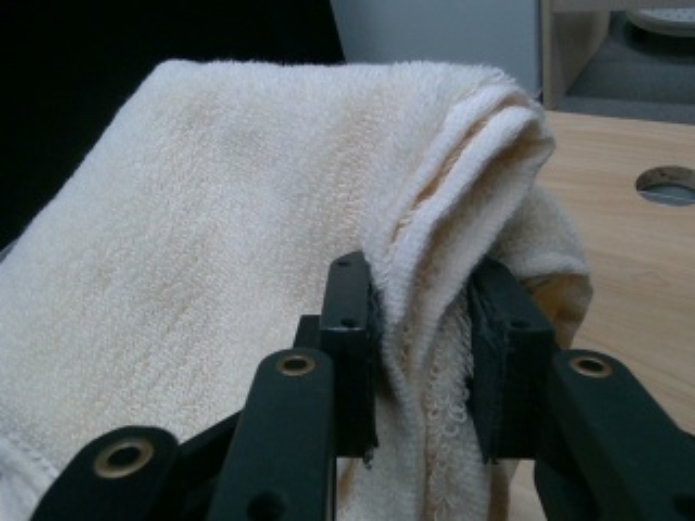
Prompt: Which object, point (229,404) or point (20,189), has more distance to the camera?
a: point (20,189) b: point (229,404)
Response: a: point (20,189)

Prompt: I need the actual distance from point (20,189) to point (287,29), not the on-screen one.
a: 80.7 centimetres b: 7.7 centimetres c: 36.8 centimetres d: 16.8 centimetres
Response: a: 80.7 centimetres

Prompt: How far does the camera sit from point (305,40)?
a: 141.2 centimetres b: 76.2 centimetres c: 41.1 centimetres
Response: a: 141.2 centimetres

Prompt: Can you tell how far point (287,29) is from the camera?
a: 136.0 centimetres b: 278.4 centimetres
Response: a: 136.0 centimetres

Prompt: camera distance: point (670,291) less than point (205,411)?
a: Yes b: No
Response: b: No

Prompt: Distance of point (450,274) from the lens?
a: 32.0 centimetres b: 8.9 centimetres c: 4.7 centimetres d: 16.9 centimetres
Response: b: 8.9 centimetres

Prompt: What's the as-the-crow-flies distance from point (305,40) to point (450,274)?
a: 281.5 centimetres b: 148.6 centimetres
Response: b: 148.6 centimetres

